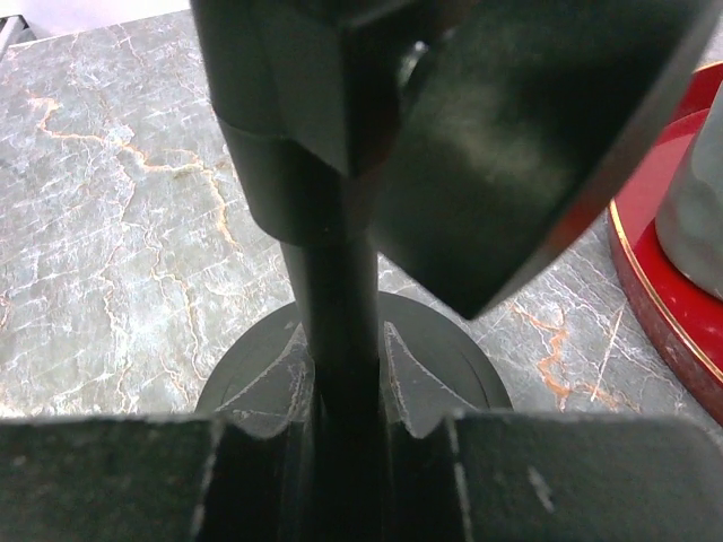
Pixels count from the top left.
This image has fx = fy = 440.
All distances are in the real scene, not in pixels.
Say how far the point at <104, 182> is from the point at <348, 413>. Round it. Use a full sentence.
The straight-line distance between the point at <104, 182> and the point at <348, 413> is 9in.
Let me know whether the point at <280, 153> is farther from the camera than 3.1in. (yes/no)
no
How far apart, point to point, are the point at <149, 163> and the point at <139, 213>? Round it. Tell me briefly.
Straight-line distance, the point at <149, 163> to the point at <139, 213>: 2in.
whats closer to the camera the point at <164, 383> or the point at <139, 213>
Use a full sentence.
Between the point at <164, 383> and the point at <139, 213>, the lens is nearest to the point at <164, 383>.
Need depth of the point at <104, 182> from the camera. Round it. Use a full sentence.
In camera coordinates, the point at <104, 182> has a depth of 11in.
